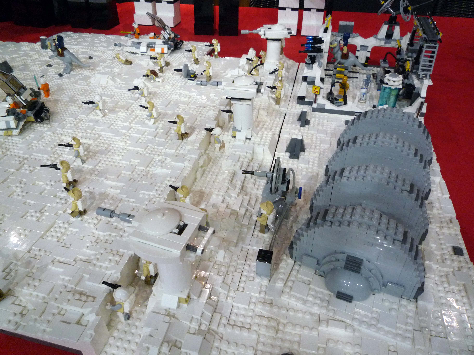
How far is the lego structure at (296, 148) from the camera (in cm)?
57.4
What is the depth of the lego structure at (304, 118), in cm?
66.3
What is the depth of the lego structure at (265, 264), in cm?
38.4
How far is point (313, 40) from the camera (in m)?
0.795
